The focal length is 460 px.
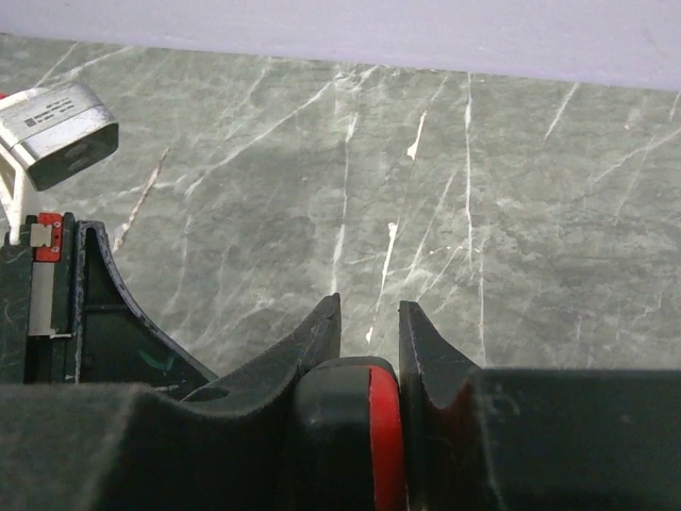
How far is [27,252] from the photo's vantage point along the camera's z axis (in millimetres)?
192

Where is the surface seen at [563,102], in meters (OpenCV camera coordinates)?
(0.186, -0.128, 0.367)

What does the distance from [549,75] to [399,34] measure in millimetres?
135

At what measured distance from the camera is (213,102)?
0.446 meters

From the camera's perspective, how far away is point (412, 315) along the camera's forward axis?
0.414 ft

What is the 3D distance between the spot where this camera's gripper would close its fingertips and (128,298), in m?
0.127

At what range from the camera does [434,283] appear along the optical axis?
32.8 centimetres

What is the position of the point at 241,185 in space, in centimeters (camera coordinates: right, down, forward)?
(-8.2, -5.9, 39.9)

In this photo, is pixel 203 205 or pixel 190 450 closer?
pixel 190 450

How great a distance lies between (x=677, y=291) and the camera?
0.289 meters

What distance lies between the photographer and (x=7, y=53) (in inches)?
21.09

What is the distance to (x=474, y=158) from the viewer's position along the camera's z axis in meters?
0.363

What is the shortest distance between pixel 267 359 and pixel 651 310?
11.58 inches

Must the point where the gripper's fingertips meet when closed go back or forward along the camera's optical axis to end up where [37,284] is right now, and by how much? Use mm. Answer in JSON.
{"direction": "forward", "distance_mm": 45}

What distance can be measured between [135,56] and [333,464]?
525mm

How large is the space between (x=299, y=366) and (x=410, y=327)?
35 millimetres

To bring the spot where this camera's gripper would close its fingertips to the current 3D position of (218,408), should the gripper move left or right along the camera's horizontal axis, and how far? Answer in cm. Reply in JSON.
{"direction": "left", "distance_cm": 2.8}

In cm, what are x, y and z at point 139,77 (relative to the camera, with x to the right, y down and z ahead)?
(-19.8, -17.8, 48.1)

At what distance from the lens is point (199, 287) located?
14.50 inches

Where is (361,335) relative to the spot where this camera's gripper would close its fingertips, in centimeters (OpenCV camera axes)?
(0.4, 3.8, 17.6)

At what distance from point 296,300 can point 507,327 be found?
152 mm

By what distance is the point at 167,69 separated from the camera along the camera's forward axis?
0.477m

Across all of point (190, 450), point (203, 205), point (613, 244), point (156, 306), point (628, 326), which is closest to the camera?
point (190, 450)

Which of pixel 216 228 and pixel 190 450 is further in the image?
pixel 216 228

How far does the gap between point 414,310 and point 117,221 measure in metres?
0.350

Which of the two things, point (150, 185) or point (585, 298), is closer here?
point (585, 298)

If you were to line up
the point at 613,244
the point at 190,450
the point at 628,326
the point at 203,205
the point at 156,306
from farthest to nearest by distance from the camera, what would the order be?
the point at 203,205
the point at 156,306
the point at 613,244
the point at 628,326
the point at 190,450
